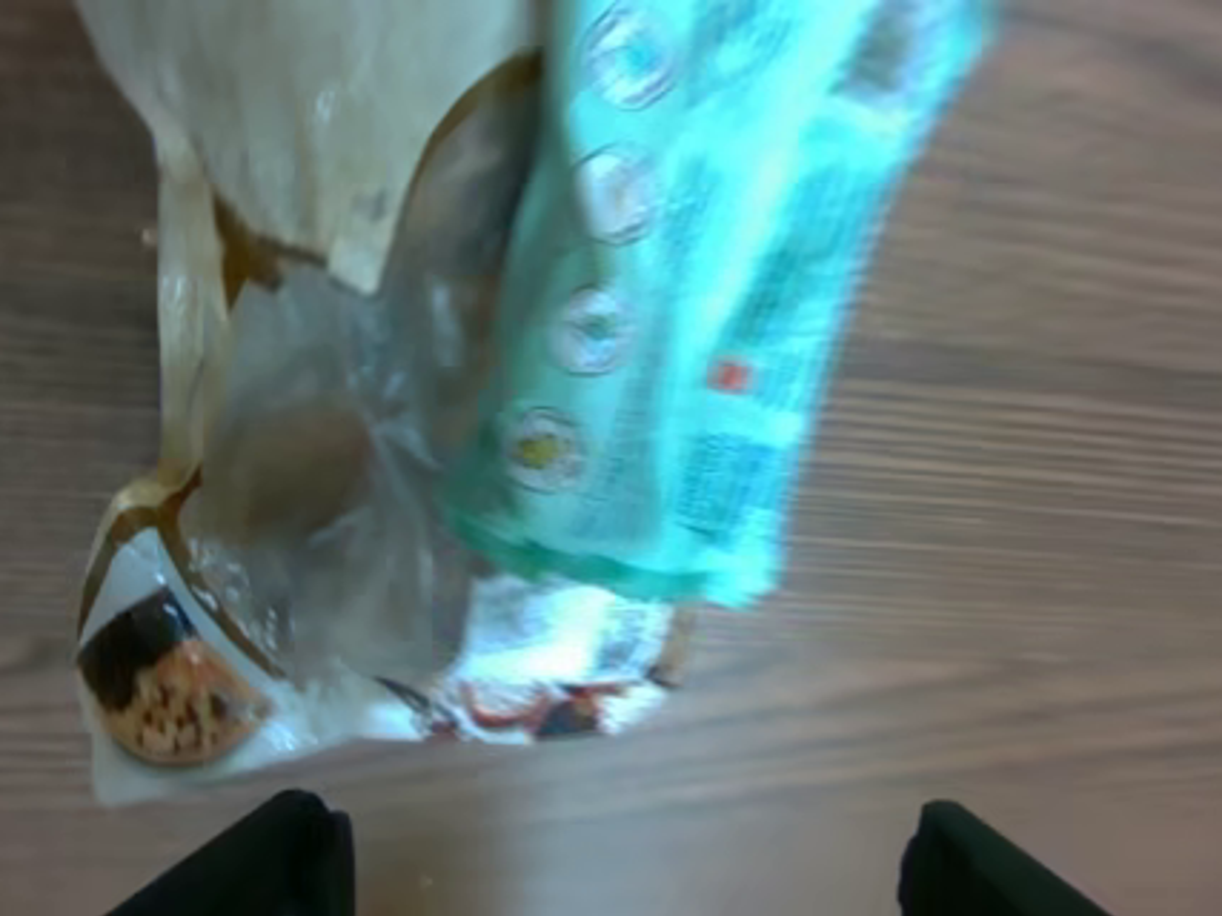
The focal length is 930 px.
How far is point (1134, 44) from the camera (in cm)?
17.9
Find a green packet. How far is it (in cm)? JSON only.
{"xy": [739, 110], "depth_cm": 13.6}
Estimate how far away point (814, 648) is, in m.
0.25
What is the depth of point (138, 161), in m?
0.17
